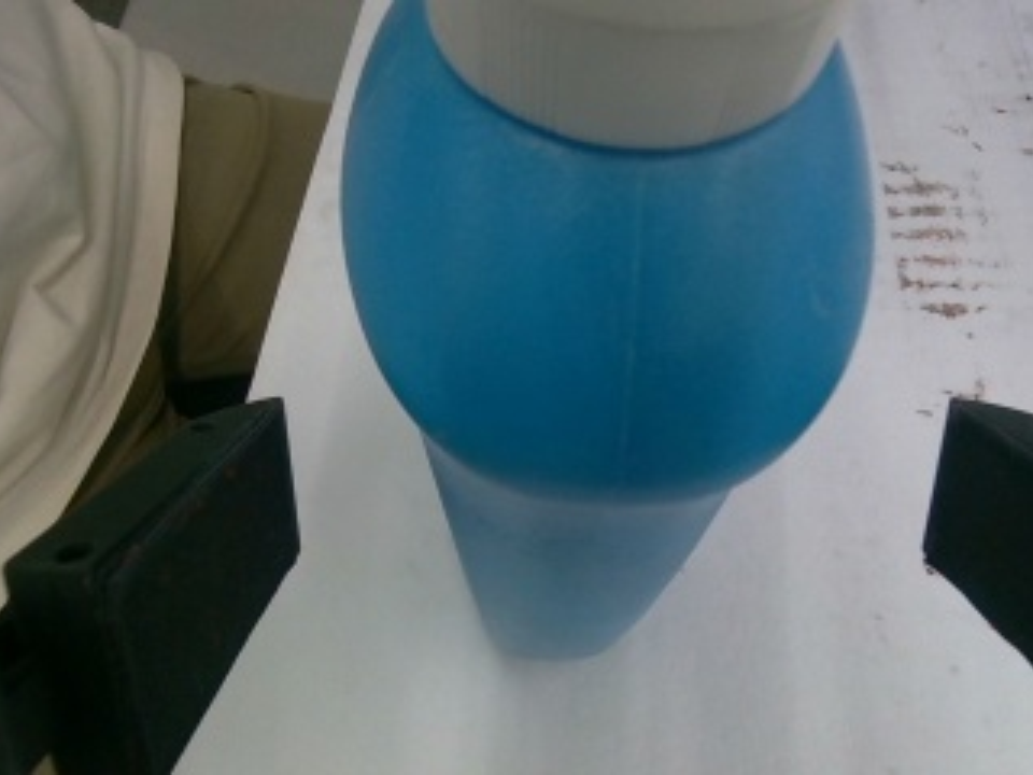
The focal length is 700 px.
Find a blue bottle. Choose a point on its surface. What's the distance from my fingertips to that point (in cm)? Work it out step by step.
Where the fingertips would meet: at (600, 428), depth ≈ 11.2 cm
Blue bottle: at (621, 292), depth ≈ 5.4 cm
Ahead = object depth - fingertip depth = 5.4 - 11.2 = -5.8 cm
Right of the fingertips ≈ -0.3 cm
Down from the fingertips ≈ -1.4 cm
Distance = sqrt(ahead^2 + right^2 + down^2) = sqrt((-5.8)^2 + (-0.3)^2 + (-1.4)^2) = 6.0 cm
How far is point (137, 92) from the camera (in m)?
0.350
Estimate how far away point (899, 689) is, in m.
0.198
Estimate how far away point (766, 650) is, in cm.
20.2
